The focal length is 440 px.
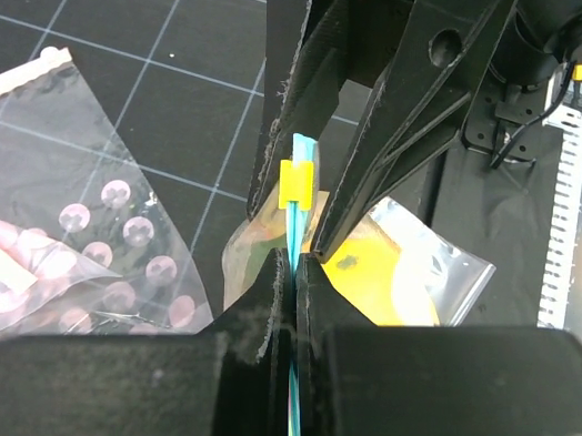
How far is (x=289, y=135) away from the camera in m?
0.150

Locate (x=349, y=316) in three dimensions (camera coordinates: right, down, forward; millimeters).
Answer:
(12, 20, 87)

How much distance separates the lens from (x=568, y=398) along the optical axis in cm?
3.1

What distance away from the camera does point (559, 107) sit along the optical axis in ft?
1.363

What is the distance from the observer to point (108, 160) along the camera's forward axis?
0.396 meters

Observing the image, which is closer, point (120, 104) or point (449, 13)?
point (449, 13)

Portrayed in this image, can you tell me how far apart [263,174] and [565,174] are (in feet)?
1.198

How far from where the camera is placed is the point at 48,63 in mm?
417

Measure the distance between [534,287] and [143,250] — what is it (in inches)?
13.31

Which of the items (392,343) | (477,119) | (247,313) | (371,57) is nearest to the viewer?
(392,343)

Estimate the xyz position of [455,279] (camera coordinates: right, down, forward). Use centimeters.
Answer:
(14.1, 5.2, 36.9)

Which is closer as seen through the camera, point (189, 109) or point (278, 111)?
point (278, 111)

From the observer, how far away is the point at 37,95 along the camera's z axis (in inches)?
16.16

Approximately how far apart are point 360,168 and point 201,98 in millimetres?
313

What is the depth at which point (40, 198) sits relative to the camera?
1.266ft

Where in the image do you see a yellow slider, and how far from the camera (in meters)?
[297, 184], 0.131 meters

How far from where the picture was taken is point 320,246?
14.7 cm

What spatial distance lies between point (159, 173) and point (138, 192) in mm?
25
